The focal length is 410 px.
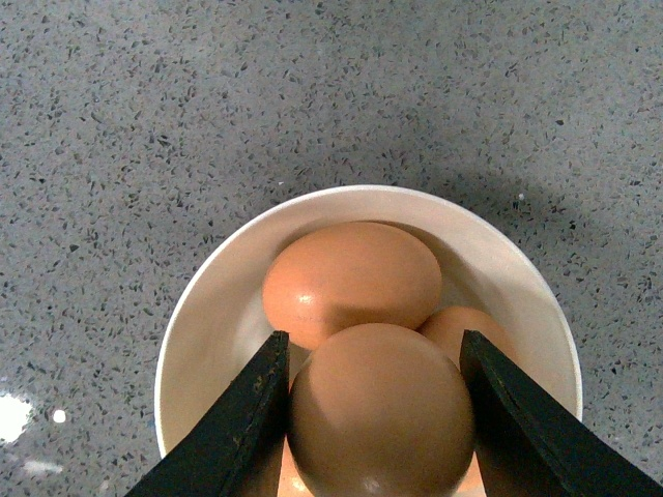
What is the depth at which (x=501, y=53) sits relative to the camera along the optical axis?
0.168 m

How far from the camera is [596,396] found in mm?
158

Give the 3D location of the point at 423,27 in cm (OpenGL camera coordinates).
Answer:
(3.7, 9.3, -16.8)

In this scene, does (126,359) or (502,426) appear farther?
(126,359)

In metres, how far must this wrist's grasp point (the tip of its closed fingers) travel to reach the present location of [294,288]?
0.031

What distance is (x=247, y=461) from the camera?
0.064m

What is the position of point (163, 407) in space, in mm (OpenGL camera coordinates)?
(-47, -42, -113)

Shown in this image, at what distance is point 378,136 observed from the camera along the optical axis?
0.163 metres

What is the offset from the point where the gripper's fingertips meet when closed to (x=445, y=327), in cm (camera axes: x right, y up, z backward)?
(2.7, 0.0, -2.5)

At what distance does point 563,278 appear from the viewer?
161mm

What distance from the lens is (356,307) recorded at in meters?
0.118

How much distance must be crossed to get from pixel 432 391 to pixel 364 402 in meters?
0.014

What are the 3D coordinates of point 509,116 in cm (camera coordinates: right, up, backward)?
(7.1, 5.5, -16.5)

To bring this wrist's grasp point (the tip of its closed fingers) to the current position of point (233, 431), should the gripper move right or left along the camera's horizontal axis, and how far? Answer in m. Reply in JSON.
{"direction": "left", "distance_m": 0.024}

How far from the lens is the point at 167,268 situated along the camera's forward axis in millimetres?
160

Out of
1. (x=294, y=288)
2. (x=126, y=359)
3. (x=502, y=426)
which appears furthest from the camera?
(x=126, y=359)

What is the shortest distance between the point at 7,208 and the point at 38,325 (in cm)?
4.8

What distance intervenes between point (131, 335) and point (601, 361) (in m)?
0.183

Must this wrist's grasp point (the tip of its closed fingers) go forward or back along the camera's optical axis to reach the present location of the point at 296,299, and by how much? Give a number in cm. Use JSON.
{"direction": "forward", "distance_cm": 2.1}

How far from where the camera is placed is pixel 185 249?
16.1 centimetres

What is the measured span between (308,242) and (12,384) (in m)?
0.132

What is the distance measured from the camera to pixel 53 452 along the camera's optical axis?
0.156 m

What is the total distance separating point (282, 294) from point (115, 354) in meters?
0.081

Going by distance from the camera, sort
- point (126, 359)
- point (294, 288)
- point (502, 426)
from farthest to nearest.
1. point (126, 359)
2. point (294, 288)
3. point (502, 426)

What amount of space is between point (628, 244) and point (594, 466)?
0.134 meters

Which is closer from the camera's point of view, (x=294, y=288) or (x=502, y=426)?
(x=502, y=426)

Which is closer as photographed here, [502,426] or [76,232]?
[502,426]
